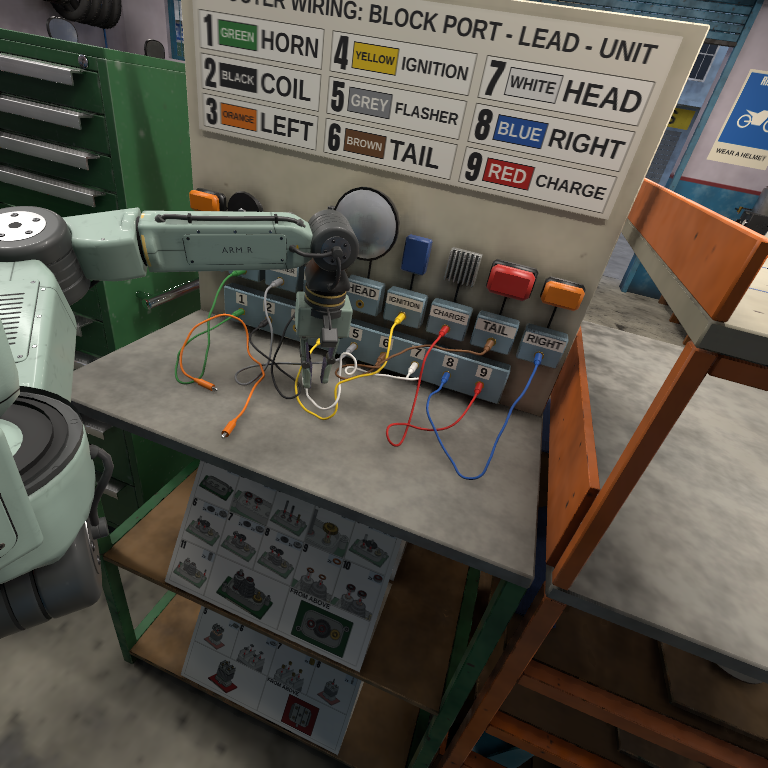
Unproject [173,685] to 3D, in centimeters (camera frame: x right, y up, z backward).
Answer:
(-53.4, -76.5, -112.8)

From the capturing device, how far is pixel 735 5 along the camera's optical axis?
11.906ft

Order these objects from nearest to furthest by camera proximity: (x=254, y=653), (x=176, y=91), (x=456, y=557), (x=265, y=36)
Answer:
(x=456, y=557)
(x=265, y=36)
(x=176, y=91)
(x=254, y=653)

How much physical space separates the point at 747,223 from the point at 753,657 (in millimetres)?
4756

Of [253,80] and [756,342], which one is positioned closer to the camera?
[756,342]

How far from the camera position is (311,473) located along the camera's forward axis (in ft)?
2.085

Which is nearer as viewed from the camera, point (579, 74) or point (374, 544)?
point (579, 74)

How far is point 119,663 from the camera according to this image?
115.0 cm

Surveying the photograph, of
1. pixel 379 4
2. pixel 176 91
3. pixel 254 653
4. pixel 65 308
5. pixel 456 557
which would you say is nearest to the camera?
pixel 65 308

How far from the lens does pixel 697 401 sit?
1.020 meters

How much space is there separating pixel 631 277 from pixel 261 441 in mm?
5127

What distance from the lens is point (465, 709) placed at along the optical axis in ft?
3.751

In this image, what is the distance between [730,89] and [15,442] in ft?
18.107

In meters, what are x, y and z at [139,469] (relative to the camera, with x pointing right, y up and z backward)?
(-0.635, -0.222, -1.154)

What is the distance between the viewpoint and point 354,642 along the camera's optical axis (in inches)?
31.65

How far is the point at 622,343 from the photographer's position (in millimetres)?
1248

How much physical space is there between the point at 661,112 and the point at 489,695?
87.5 centimetres

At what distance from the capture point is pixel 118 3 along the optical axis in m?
4.623

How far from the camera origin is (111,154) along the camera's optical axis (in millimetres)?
878

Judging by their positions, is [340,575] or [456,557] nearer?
[456,557]

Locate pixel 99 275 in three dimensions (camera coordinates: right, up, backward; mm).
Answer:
(-350, 133, -547)

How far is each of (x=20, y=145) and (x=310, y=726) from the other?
1.389 meters

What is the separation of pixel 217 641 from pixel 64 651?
44.4 cm
